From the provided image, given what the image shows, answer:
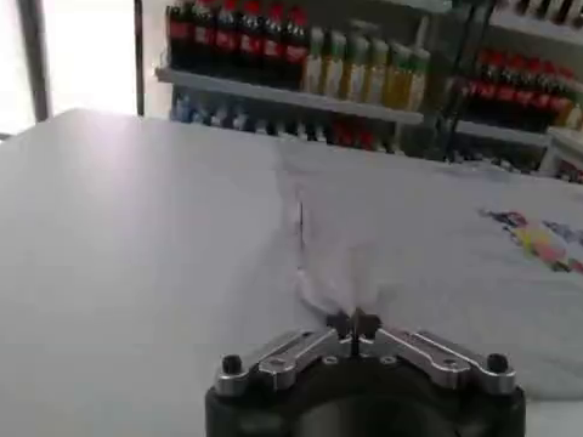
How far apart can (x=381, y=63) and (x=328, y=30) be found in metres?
0.210

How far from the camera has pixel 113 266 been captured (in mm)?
307

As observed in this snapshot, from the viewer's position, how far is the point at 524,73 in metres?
1.334

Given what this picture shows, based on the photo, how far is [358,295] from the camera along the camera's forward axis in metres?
0.308

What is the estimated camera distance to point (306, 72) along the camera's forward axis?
1320 mm

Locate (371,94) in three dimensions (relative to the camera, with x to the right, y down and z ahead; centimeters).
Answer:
(27.2, -42.2, 134.5)

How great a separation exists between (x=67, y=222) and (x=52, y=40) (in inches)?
75.28

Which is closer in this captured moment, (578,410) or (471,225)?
(578,410)

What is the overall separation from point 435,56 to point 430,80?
0.078 m

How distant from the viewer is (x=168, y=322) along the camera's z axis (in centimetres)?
26.5

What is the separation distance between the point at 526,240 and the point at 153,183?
1.377 feet

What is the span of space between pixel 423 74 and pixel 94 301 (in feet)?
4.308

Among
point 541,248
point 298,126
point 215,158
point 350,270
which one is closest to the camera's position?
point 350,270

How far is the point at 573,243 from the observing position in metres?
0.452

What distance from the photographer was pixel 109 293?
0.926ft

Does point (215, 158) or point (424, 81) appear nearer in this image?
point (215, 158)

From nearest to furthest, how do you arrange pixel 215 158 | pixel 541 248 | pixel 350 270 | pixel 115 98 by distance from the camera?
pixel 350 270
pixel 541 248
pixel 215 158
pixel 115 98

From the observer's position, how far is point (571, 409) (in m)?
0.236

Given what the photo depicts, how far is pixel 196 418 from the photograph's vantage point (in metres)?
0.208

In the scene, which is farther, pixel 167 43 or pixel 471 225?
pixel 167 43

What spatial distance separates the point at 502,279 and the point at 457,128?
116.8 cm

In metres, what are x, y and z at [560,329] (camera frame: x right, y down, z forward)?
(0.218, 0.090, 0.303)

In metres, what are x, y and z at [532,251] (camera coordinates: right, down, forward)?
(0.266, 0.037, 0.417)
